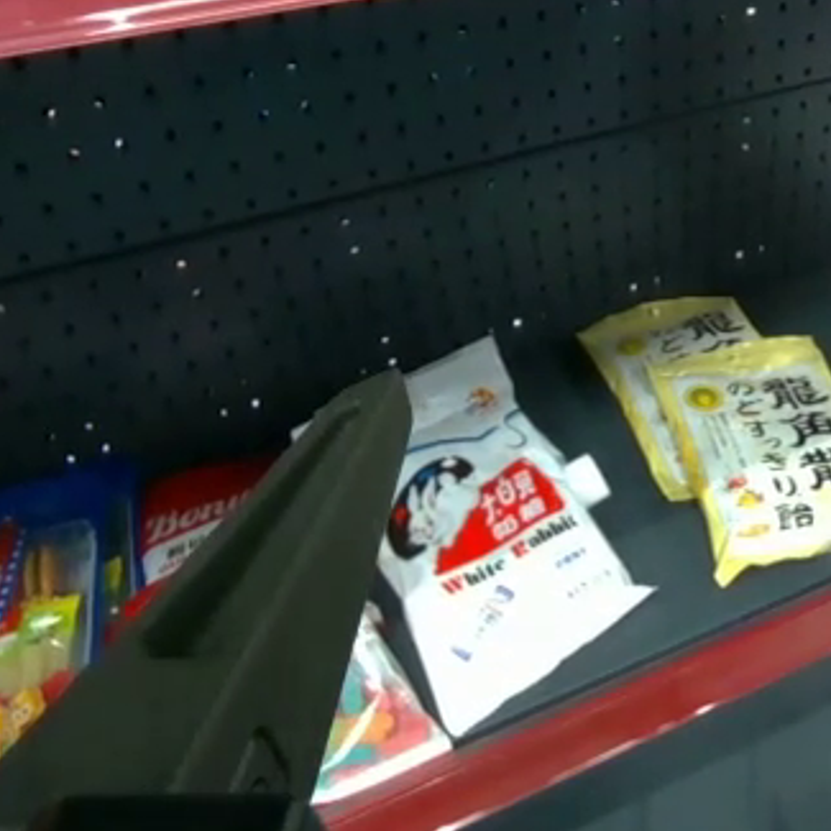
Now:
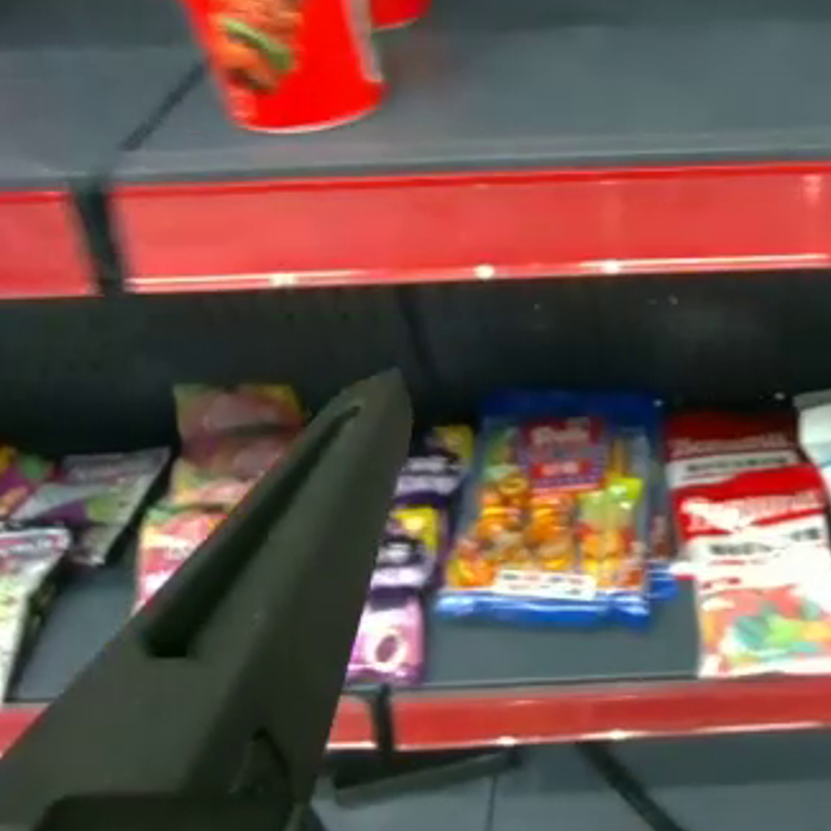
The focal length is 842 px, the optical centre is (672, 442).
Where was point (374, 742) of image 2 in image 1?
out of view
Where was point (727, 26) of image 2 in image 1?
out of view
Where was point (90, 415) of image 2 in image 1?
out of view
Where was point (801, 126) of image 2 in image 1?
out of view
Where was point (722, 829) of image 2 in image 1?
out of view
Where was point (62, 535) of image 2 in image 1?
out of view
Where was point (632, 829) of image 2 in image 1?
out of view
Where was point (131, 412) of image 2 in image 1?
out of view
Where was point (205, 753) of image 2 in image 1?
on the gripper
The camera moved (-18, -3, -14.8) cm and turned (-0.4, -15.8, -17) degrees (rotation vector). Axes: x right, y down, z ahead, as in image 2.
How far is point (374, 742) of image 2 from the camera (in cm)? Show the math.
Match in image 1: out of view, so can't triangulate
Depth by eye ≈ 61.6 cm
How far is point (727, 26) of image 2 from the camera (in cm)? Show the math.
Match in image 1: out of view, so can't triangulate
Depth by eye ≈ 41.7 cm
